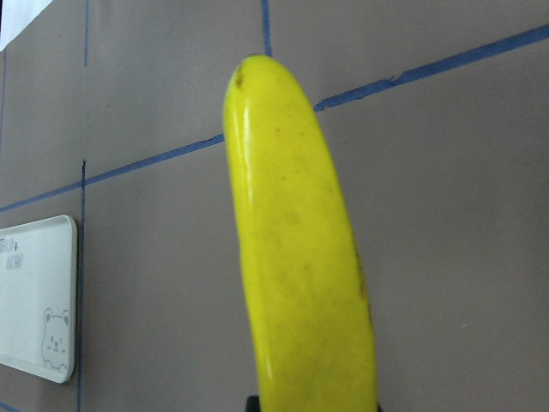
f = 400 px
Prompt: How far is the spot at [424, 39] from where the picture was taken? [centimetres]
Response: Roughly 32.3 centimetres.

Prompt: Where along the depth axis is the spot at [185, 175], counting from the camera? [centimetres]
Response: The spot at [185, 175] sits about 49.5 centimetres away.

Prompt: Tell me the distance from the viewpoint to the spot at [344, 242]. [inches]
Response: 5.1 inches, roughly.

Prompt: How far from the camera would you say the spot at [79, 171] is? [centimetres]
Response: Around 66.8 centimetres.

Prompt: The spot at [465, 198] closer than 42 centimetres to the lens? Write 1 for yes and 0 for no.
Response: 1

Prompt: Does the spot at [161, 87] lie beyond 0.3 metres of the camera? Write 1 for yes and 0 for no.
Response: 1

